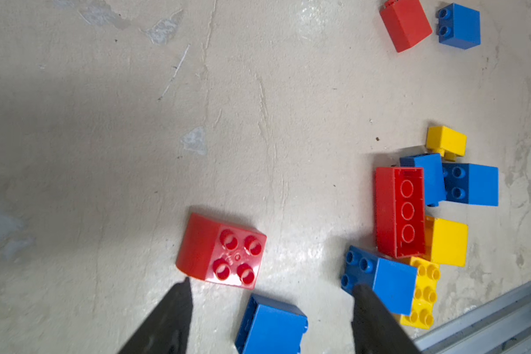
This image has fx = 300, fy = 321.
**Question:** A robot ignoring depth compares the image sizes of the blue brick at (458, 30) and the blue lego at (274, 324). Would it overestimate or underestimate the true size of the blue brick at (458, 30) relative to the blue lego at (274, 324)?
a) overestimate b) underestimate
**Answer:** b

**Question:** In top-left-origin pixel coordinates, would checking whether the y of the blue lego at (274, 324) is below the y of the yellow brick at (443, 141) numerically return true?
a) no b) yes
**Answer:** a

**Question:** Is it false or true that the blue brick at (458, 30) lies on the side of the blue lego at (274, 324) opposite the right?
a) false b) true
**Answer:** a

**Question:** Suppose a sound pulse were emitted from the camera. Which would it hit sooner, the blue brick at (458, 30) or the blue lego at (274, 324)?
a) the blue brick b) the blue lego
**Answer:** b

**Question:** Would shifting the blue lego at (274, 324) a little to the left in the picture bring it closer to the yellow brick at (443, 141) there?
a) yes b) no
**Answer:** b

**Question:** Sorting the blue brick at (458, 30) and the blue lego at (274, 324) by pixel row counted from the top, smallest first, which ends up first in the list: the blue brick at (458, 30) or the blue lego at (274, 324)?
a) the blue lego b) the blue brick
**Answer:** b

